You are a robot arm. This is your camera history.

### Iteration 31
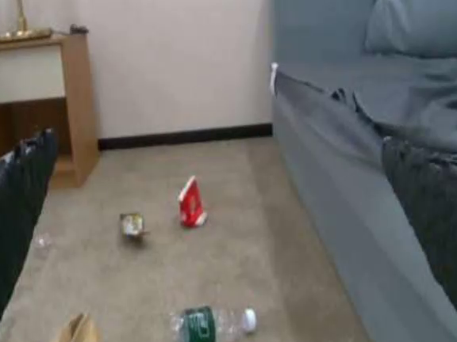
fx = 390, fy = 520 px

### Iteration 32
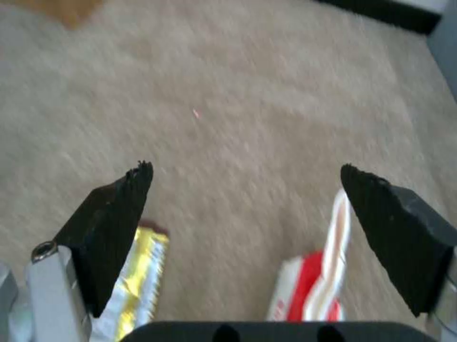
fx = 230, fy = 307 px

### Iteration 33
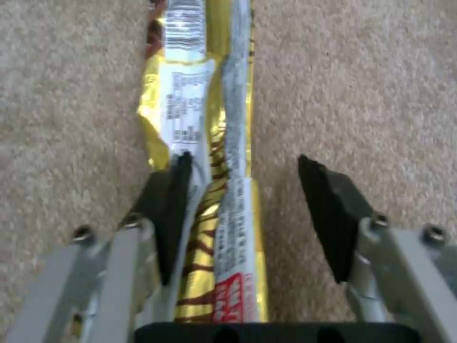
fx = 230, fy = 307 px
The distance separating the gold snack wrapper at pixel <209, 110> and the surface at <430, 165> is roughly 0.14 m.
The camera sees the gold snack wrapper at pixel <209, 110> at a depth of 0.12 m.
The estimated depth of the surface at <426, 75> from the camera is 0.18 m.
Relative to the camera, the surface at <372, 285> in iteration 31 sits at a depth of 0.70 m.
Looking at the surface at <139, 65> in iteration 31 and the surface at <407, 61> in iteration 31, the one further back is the surface at <139, 65> in iteration 31.
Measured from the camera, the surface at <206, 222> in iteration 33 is 0.10 m away.
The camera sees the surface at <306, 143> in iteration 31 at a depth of 1.05 m.
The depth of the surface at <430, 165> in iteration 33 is 0.15 m.
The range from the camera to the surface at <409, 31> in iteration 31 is 1.36 m.
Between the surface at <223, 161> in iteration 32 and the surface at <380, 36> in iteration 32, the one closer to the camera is the surface at <223, 161> in iteration 32.
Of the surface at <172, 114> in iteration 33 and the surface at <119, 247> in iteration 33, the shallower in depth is the surface at <119, 247> in iteration 33.
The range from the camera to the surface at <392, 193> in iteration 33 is 0.13 m.
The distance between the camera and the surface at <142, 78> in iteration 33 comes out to 0.14 m.
